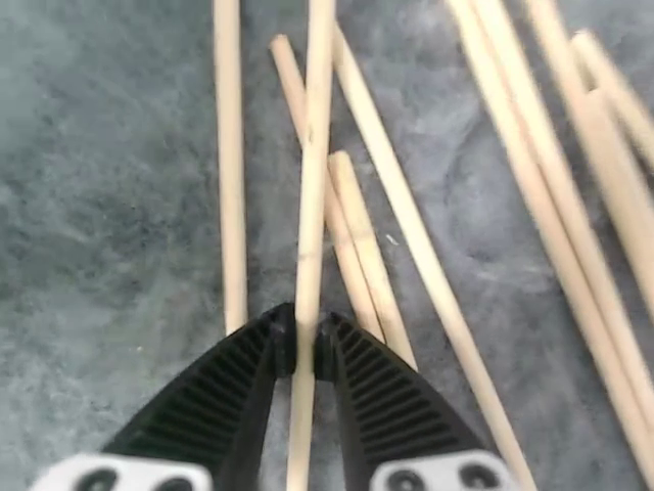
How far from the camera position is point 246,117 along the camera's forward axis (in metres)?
0.119

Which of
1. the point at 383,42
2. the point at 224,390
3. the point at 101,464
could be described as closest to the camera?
the point at 101,464

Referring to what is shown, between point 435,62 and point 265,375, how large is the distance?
8.8 cm

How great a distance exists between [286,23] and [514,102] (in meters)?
0.061

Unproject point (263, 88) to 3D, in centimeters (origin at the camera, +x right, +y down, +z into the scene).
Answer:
(-1.9, -4.0, 11.8)

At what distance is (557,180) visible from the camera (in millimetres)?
120

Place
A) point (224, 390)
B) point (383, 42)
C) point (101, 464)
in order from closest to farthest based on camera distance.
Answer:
point (101, 464) → point (224, 390) → point (383, 42)

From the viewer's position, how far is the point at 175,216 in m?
0.122

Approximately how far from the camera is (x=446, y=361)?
130 millimetres

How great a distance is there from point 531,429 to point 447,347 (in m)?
0.035

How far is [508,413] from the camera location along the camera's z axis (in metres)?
0.133

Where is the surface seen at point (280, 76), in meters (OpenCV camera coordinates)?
(-0.014, -0.043, 0.117)

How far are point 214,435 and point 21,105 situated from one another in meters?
0.096

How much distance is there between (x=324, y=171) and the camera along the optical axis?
0.389 feet

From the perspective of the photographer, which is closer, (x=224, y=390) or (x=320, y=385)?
(x=224, y=390)

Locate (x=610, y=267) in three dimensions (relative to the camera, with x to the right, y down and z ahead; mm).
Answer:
(75, 6, 127)

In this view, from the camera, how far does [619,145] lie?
0.392 ft

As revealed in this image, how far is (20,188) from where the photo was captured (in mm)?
120

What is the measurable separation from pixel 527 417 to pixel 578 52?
10.0 centimetres

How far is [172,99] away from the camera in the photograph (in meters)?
0.118

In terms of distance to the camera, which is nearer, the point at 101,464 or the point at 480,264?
the point at 101,464

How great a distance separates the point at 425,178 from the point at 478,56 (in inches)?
1.28
